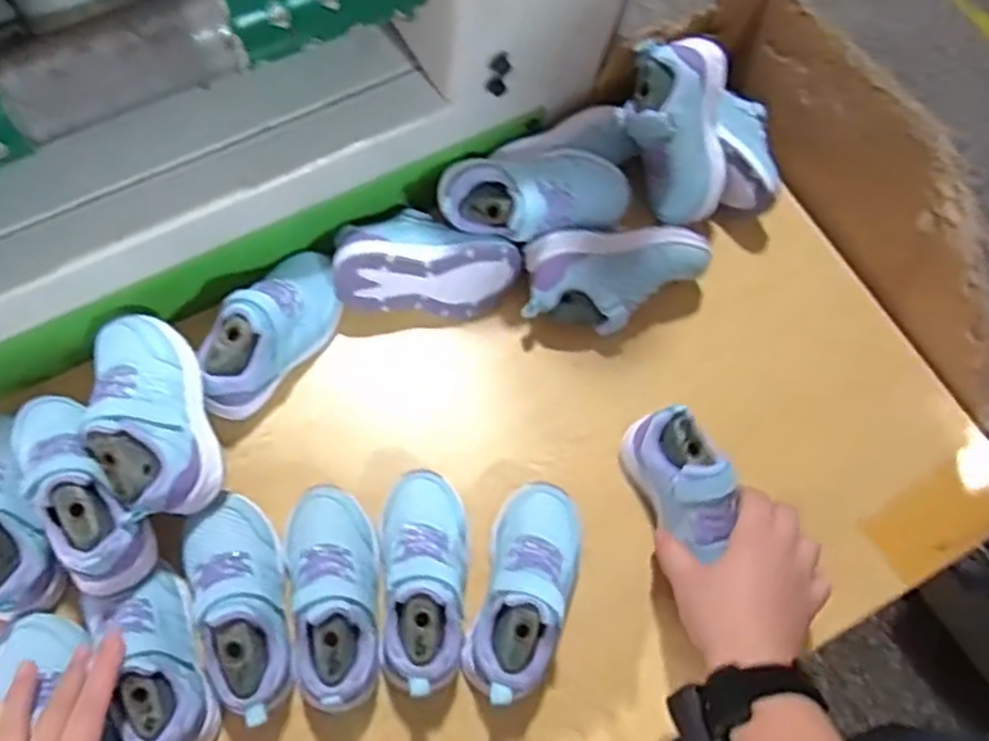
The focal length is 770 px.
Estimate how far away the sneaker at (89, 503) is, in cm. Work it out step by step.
Edge pixels: (25, 402), (131, 588)
Physical span across the view ≈ 14.9 cm
Span in pixels = √((131 - 25)² + (588 - 402)²) = 214 px
Distance from the camera = focal length · physical span / span in pixels = 770 · 14.9 / 214 = 53.6 cm
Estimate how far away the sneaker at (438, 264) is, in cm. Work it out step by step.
Edge pixels: (334, 251), (520, 271)
Physical span across the view ≈ 15.9 cm
Span in pixels = √((520 - 334)² + (271 - 251)²) = 187 px
Distance from the camera = focal length · physical span / span in pixels = 770 · 15.9 / 187 = 65.5 cm
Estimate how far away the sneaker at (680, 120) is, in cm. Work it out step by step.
Edge pixels: (675, 39), (673, 225)
Physical span across the view ≈ 16.2 cm
Span in pixels = √((675 - 673)² + (225 - 39)²) = 186 px
Distance from the camera = focal length · physical span / span in pixels = 770 · 16.2 / 186 = 67.1 cm
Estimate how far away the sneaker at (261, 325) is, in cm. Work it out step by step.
Edge pixels: (203, 393), (332, 269)
Physical span across the view ≈ 14.3 cm
Span in pixels = √((332 - 203)² + (393 - 269)²) = 179 px
Distance from the camera = focal length · physical span / span in pixels = 770 · 14.3 / 179 = 61.5 cm
